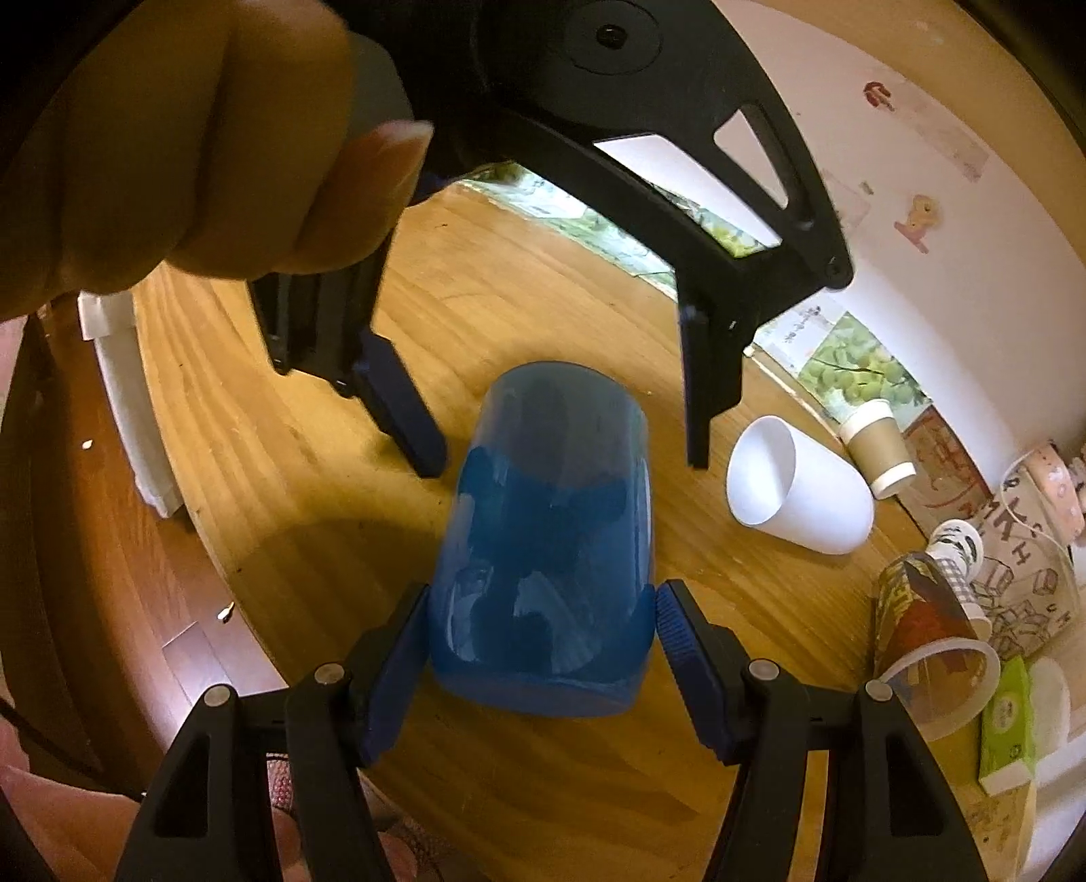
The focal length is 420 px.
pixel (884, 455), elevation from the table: 0.04 m.
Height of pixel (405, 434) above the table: 0.04 m.
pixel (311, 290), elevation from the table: 0.08 m.
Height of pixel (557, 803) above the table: 0.00 m.
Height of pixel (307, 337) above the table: 0.06 m.
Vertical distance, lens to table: 0.14 m.
